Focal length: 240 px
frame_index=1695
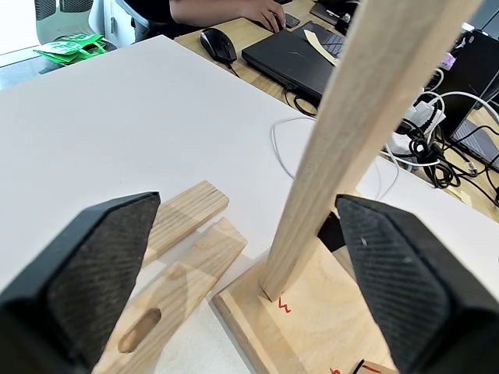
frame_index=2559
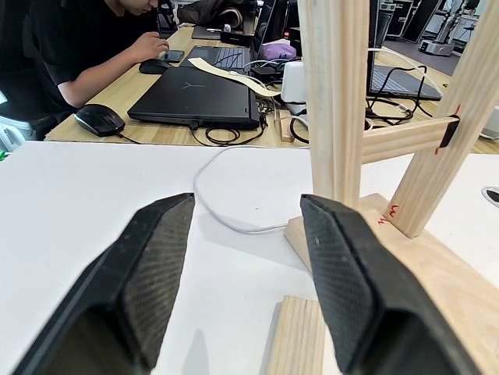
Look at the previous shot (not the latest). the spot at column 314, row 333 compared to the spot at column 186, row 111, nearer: spot at column 314, row 333
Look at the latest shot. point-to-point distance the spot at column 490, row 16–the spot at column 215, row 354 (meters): 0.31
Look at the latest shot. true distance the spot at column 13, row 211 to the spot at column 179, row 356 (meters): 0.26
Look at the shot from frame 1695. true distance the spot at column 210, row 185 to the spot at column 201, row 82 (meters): 0.24
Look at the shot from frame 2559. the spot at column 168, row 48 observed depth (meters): 0.77
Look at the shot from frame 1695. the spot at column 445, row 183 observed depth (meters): 0.48
